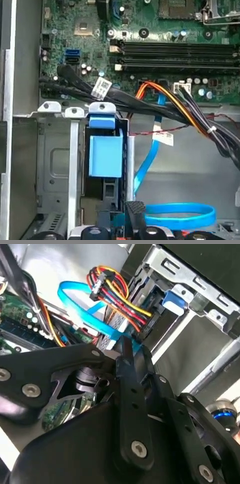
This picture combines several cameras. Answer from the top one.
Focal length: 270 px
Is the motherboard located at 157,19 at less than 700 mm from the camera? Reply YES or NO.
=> YES
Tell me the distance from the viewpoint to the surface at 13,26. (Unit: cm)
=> 16.0 cm
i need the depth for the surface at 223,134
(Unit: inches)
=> 10.4 in
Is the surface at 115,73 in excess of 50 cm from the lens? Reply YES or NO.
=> NO
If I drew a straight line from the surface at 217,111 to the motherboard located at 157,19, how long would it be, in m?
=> 0.130 m
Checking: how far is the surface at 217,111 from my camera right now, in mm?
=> 327 mm
